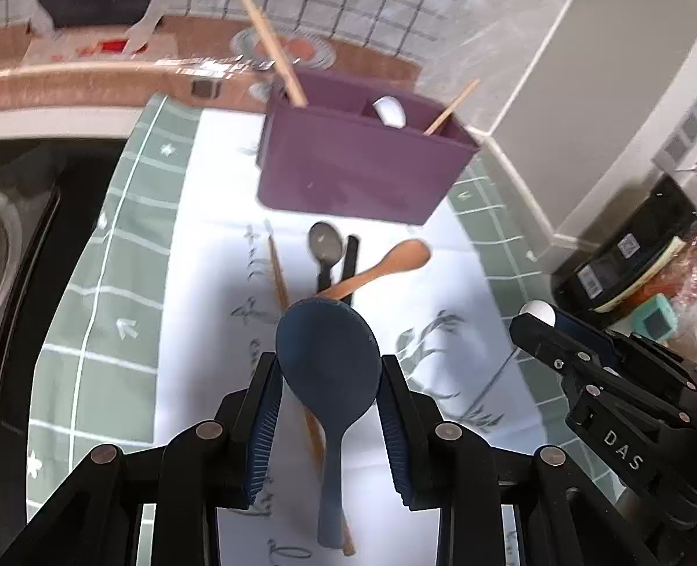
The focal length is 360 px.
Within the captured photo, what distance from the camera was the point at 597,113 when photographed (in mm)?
293

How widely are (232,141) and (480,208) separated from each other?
11.68 inches

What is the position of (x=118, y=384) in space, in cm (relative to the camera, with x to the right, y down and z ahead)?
(-13.1, 6.0, 16.8)

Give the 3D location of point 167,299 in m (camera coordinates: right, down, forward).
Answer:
(-0.122, 0.012, 0.220)

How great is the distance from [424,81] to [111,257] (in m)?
0.39

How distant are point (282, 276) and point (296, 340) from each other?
14.9 centimetres

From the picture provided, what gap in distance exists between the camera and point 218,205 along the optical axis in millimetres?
282

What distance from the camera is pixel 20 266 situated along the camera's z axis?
174 mm

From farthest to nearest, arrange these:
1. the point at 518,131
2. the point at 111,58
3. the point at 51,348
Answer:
the point at 518,131
the point at 111,58
the point at 51,348

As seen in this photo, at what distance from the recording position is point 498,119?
17.58 inches

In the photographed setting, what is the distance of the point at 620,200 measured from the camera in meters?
0.33

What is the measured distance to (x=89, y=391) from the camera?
15.5cm

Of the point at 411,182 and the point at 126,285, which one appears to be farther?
the point at 411,182

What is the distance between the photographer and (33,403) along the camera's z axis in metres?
0.13

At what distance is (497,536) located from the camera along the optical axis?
0.05 m

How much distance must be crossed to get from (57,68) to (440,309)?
0.49 m
